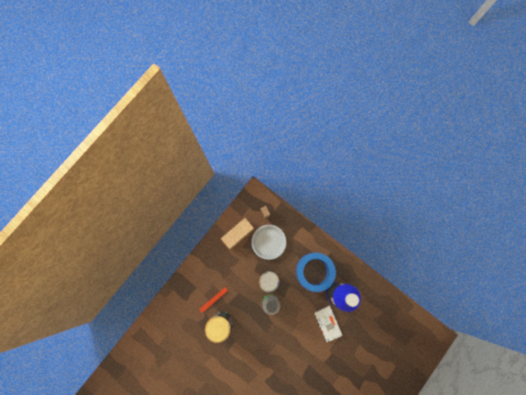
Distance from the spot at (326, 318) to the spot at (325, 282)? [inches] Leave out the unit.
4.2
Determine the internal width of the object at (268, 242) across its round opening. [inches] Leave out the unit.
3.8
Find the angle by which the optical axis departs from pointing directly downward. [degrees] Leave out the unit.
10
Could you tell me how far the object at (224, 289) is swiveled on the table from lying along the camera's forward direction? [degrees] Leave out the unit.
48
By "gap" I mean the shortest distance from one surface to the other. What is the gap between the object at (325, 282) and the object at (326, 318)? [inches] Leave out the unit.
2.0
